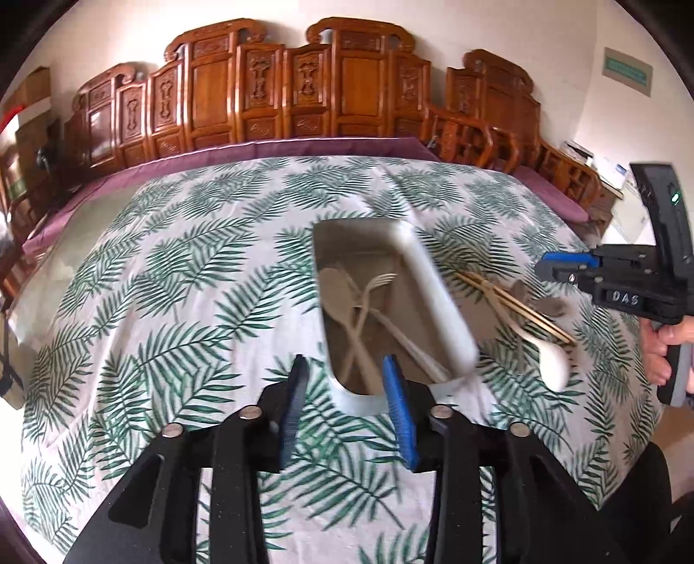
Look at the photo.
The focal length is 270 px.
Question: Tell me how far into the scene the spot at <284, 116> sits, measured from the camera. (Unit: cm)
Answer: ~99.0 cm

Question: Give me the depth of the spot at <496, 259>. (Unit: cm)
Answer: ~36.9 cm

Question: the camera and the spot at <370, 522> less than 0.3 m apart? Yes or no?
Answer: yes

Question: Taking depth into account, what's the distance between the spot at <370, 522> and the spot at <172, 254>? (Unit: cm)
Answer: ~39.2 cm

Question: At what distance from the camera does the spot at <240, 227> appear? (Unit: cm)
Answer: ~37.3 cm

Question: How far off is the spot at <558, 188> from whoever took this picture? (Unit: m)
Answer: ~1.062 m

